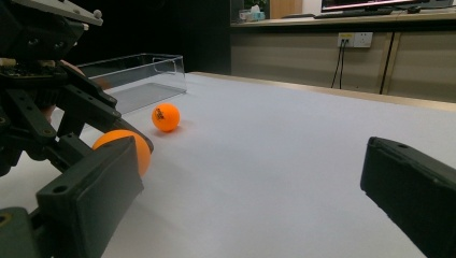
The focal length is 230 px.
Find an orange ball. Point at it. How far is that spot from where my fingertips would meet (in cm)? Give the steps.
Where the fingertips would meet: pixel (246, 142), depth ≈ 11.2 cm
Orange ball: pixel (165, 113), depth ≈ 32.3 cm
Forward = object depth − fingertip depth = 32.3 − 11.2 = 21.1 cm
Right of the fingertips ≈ -9.5 cm
Down from the fingertips ≈ -2.8 cm
Distance = √(forward² + right² + down²) = √(21.1² + (-9.5)² + (-2.8)²) = 23.3 cm
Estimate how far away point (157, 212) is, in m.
0.201
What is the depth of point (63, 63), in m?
0.200
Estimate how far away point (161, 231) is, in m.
0.182
